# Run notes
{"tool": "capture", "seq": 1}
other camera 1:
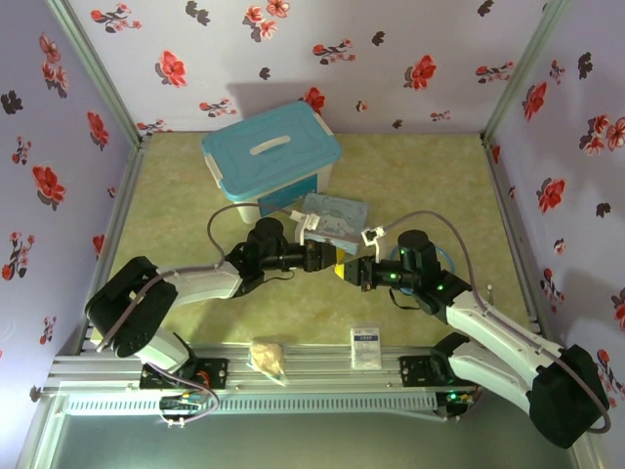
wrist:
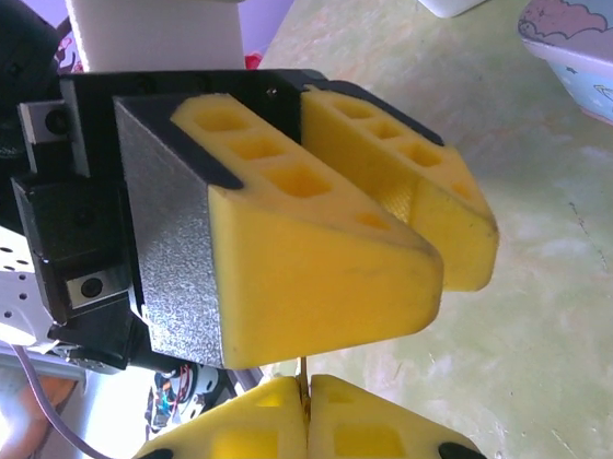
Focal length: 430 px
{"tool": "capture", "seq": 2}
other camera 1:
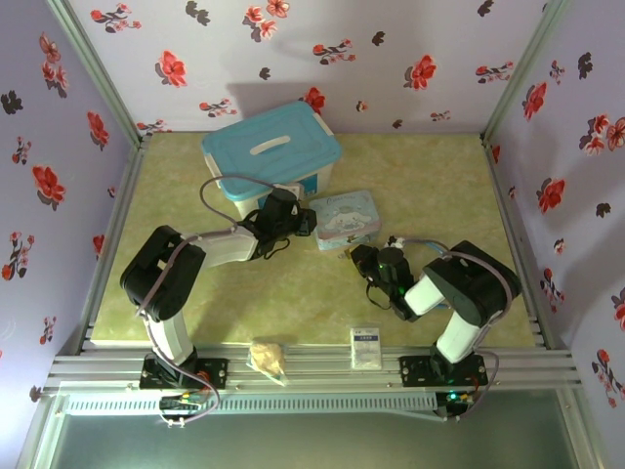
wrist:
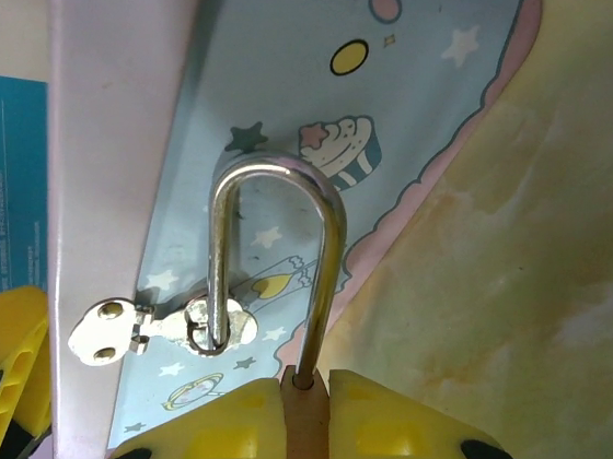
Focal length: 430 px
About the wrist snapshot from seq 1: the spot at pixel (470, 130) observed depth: 30.0 cm
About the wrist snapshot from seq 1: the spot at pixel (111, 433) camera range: 58.5 cm
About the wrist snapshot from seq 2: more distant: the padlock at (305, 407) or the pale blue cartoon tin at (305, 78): The padlock
